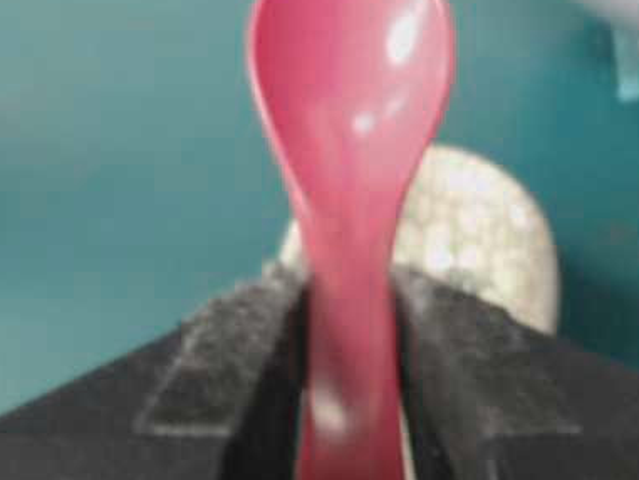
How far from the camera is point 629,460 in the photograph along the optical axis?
3.29 inches

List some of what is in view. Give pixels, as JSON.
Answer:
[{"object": "spoon", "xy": [349, 61]}]

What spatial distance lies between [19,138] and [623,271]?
7.21 inches

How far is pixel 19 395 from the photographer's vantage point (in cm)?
27.5

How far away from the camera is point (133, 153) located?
1.056ft

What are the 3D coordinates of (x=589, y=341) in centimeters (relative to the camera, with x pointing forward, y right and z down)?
(25.7, 6.4, 2.4)

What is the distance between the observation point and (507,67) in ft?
1.041

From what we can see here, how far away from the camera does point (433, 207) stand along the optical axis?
0.259 meters

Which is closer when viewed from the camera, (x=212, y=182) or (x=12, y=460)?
(x=12, y=460)

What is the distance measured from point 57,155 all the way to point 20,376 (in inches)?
3.02

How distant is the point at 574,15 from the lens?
326 mm

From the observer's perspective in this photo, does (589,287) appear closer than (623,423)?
No

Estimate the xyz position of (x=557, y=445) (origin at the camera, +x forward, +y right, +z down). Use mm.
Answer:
(86, 19, 16)

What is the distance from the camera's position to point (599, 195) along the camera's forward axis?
0.283 m

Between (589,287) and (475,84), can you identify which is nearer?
(589,287)

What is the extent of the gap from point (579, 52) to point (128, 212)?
138 mm

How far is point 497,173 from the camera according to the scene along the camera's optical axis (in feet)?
0.829
